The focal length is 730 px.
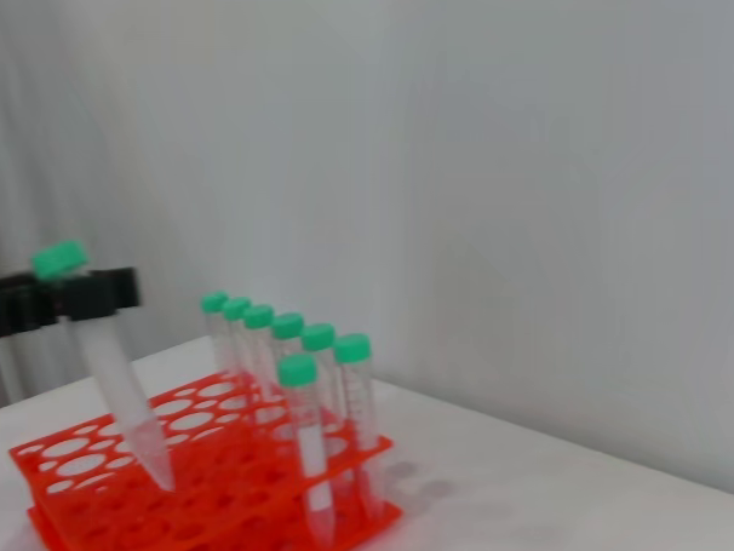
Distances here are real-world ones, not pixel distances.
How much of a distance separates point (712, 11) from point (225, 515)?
371 millimetres

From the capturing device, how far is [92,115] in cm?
95.1

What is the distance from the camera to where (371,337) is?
667 mm

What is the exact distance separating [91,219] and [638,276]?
2.659 feet

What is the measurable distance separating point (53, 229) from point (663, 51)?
3.244 feet

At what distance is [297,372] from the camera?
38.6 cm

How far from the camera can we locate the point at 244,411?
1.702ft

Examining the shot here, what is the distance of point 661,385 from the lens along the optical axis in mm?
472

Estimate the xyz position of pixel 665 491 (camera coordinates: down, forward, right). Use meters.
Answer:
(0.134, 0.458, 0.186)

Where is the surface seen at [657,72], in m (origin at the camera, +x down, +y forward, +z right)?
(-0.115, 0.418, 0.164)

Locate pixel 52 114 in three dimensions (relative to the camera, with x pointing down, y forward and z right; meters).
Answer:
(-0.225, 1.039, -0.437)

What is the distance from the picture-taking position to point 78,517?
0.42 metres

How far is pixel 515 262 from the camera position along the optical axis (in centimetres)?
52.6

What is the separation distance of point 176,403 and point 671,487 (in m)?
0.36

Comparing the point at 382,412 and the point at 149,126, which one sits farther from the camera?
the point at 149,126

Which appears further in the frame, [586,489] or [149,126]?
[149,126]

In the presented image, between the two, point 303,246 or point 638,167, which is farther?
point 303,246

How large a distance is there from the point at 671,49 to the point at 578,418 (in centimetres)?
25.8

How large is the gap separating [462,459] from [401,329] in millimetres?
142

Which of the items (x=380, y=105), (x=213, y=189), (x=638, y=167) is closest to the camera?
(x=638, y=167)

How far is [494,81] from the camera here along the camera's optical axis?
1.627 feet

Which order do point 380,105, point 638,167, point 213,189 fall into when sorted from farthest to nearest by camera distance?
point 213,189 > point 380,105 > point 638,167

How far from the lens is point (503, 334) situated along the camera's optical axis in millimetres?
554
